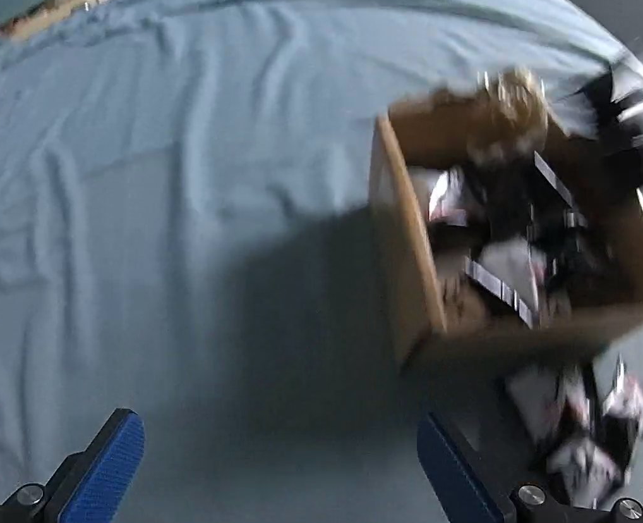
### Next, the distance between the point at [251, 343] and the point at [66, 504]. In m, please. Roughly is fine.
roughly 0.17 meters

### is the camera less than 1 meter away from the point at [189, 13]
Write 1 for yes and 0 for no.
1

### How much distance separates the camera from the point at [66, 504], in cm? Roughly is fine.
roughly 6 centimeters

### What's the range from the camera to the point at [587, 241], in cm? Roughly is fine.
roughly 21 centimeters

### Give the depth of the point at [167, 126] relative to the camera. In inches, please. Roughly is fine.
roughly 13 inches

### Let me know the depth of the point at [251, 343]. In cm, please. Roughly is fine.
roughly 22 centimeters

